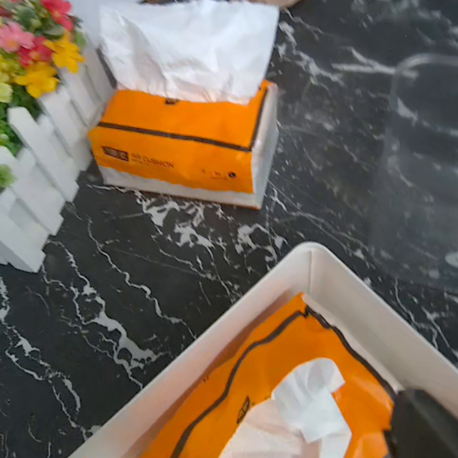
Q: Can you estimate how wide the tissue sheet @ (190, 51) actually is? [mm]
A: 78 mm
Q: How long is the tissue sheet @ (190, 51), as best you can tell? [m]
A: 0.139 m
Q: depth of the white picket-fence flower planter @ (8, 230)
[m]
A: 0.358 m
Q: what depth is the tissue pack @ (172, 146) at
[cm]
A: 36.4 cm
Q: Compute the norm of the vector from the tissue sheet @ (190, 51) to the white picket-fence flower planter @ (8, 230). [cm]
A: 20.2 cm
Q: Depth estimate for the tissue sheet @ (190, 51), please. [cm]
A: 35.3 cm
